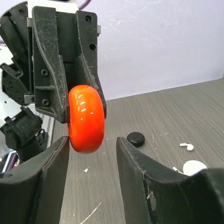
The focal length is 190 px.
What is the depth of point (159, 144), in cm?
50.0
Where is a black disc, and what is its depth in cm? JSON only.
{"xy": [135, 138], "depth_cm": 50.5}
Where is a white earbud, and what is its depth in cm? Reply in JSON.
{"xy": [187, 146], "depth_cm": 47.8}
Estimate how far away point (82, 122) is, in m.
0.118
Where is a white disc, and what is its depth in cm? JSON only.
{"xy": [194, 167], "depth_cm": 40.6}
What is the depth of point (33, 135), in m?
0.466
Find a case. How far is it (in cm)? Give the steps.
Pixel: (86, 118)
Endpoints: (86, 85), (86, 153)
Apparent size = 153 − 85 = 68 px
Physical size ≈ 4.6 cm
Distance from the camera = focal length × physical size / apparent size = 190 × 4.6 / 68 = 12.9 cm
